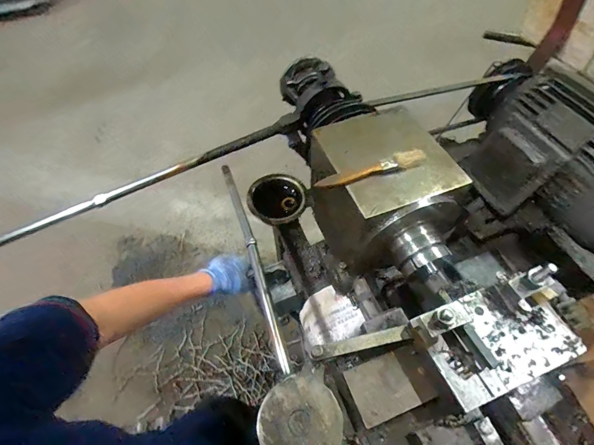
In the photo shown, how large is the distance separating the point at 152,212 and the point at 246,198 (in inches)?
43.86

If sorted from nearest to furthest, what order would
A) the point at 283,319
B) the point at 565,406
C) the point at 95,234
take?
the point at 565,406 → the point at 283,319 → the point at 95,234

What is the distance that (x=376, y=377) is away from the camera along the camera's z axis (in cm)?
41.5

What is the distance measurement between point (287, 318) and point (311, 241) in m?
0.724

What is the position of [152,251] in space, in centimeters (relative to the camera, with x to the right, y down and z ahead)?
(-70.8, 14.2, 158.3)

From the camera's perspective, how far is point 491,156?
56.5 centimetres

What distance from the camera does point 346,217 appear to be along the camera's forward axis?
2.162 feet

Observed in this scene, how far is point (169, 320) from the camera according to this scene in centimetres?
134.8

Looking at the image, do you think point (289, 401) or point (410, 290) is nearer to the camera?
point (289, 401)

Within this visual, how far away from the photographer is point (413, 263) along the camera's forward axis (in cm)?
41.5

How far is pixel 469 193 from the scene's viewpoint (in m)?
0.668

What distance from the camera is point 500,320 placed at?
0.415 metres

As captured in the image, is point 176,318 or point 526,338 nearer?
point 526,338

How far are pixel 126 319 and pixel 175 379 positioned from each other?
0.913m

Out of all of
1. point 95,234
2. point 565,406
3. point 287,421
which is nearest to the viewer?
point 287,421

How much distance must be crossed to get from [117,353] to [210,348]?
356 millimetres

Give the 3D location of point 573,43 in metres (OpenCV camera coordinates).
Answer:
(0.591, -0.383, 0.690)

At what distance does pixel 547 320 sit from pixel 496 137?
1.008 feet

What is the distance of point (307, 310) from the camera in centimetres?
65.4

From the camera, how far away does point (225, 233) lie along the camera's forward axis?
1.622 metres

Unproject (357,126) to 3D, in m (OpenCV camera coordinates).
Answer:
(0.089, -0.141, 0.474)

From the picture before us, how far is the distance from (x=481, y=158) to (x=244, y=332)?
1.069 m
